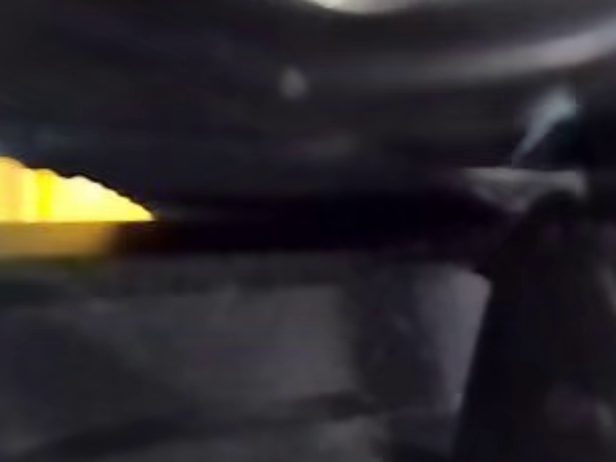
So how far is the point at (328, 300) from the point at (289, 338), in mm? 9 millimetres.
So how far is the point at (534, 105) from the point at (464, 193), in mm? 22 millimetres.
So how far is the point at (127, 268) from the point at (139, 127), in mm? 38 millimetres.
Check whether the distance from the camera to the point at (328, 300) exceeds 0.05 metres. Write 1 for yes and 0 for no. 1
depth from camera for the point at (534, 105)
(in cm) 5.1 centimetres.
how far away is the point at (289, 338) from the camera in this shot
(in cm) 9.5 centimetres.
